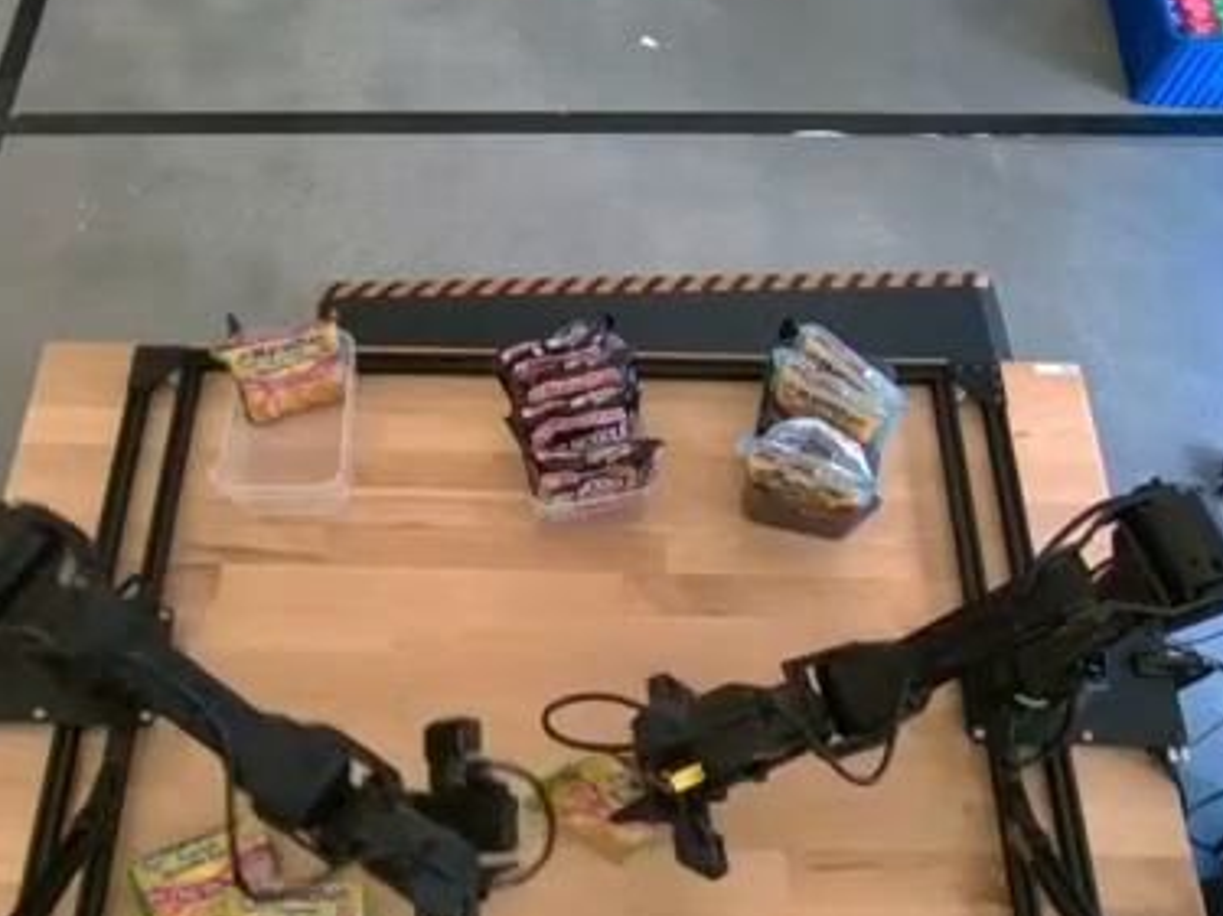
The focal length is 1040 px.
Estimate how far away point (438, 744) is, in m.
0.878
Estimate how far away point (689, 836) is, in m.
0.832
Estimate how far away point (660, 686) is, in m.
0.934
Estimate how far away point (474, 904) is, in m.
0.824
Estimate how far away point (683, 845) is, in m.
0.830
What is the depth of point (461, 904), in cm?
82.0
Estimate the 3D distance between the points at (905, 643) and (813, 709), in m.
0.086
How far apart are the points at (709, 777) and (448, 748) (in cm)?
21.9
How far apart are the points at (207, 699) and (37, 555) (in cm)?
14.5
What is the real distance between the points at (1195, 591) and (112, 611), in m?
0.700
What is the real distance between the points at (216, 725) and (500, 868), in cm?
30.2
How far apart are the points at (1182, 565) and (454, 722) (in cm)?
54.6
